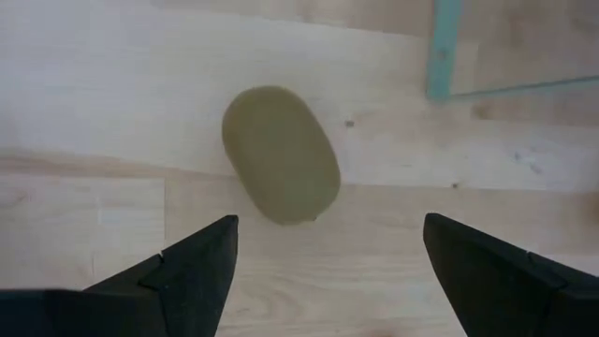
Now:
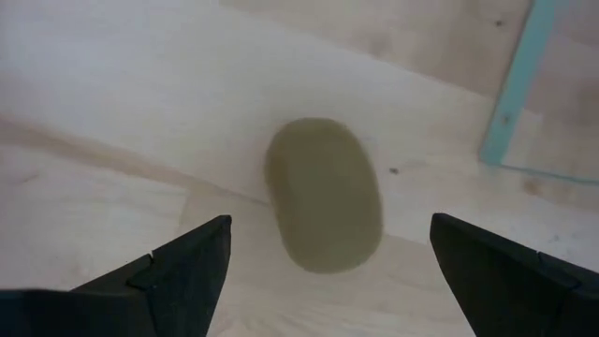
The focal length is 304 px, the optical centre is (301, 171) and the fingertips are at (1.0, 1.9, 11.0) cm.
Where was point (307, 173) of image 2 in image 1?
[264, 141]
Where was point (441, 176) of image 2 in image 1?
[393, 120]
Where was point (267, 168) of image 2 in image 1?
[224, 142]
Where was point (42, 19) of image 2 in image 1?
out of view
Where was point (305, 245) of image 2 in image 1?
[277, 206]
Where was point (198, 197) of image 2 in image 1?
[176, 184]
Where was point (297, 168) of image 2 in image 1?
[254, 137]
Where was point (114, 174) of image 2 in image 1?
[97, 180]
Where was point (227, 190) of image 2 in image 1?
[200, 173]
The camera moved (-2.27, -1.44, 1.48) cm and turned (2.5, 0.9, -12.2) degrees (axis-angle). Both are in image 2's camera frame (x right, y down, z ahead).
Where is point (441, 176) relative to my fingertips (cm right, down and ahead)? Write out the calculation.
In image 1: (393, 120)
Lens distortion: small
Without the rotation = (393, 120) rotated by (-2.5, -0.9, 12.2) degrees = (395, 153)
Parallax in x = 395 - 441 = -46 px
Pixels from centre = 395 - 301 = 94 px
Depth = (focal length * move right - pixels from centre * move ahead) / parallax = (304 * (-2.27) - 94 * 1.48) / (-46) = (-690.08 - 139.12) / (-46) = -829.2 / (-46) = 18.0 cm
Right of the camera = (x - centre x) * depth / focal length = (441 - 301) * 18.0 / 304 = 8.3 cm
Down from the camera = (y - centre y) * depth / focal length = (176 - 171) * 18.0 / 304 = 0.3 cm
From the fingertips = (right, down, depth) - fingertips = (8.3, 0.3, 18.0) - (1.0, 1.9, 11.0) = (7.3, -1.6, 7.0) cm
Between the fingers? no
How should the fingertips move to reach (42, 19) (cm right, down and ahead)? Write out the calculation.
In image 1: out of view, so can't triangulate
Depth ≈ 13.8 cm
Right of the camera ≈ -11.9 cm
Down from the camera ≈ -7.0 cm
From the fingertips = (right, down, depth) - fingertips = (-11.9, -7.0, 13.8) - (1.0, 1.9, 11.0) = (-12.9, -8.9, 2.8) cm
Between the fingers? no
